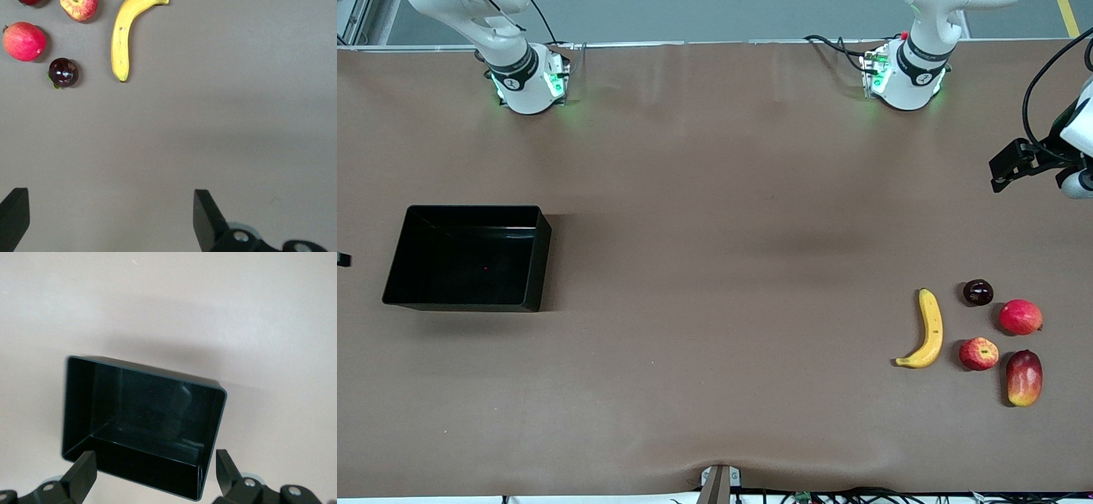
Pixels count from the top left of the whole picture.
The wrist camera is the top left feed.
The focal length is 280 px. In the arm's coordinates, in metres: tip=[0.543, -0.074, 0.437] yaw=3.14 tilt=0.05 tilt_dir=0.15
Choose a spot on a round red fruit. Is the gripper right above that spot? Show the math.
Round red fruit: pixel (24, 41)
Going straight down, the gripper lands at: (134, 107)
Offset right in the picture ≈ -0.204 m
Offset up in the picture ≈ 0.138 m
Picture right, in the arm's axes = (cos(yaw), sin(yaw)) = (cos(3.14), sin(3.14)) = (-1.000, 0.002)
Picture up, in the arm's axes = (-sin(yaw), cos(yaw)) = (-0.002, -1.000)
Move = offset right × picture right + offset up × picture up = -0.204 × (-1.000, 0.002) + 0.138 × (-0.002, -1.000) = (0.204, -0.138) m
New position = tip + move = (0.543, -0.074) + (0.204, -0.138) = (0.747, -0.212) m
Length of the move = √(0.204² + (-0.138)²) = 0.246 m
Lined up (within 0.02 m)? 0.246 ≥ 0.02, so no
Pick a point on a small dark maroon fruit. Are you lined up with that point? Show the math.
Small dark maroon fruit: pixel (63, 72)
Going straight down, the gripper lands at: (134, 107)
Offset right in the picture ≈ -0.138 m
Offset up in the picture ≈ 0.078 m
Picture right, in the arm's axes = (cos(yaw), sin(yaw)) = (cos(3.14), sin(3.14)) = (-1.000, 0.002)
Picture up, in the arm's axes = (-sin(yaw), cos(yaw)) = (-0.002, -1.000)
Move = offset right × picture right + offset up × picture up = -0.138 × (-1.000, 0.002) + 0.078 × (-0.002, -1.000) = (0.138, -0.078) m
New position = tip + move = (0.543, -0.074) + (0.138, -0.078) = (0.681, -0.152) m
Length of the move = √(0.138² + (-0.078)²) = 0.159 m
Lined up (within 0.02 m)? 0.159 ≥ 0.02, so no
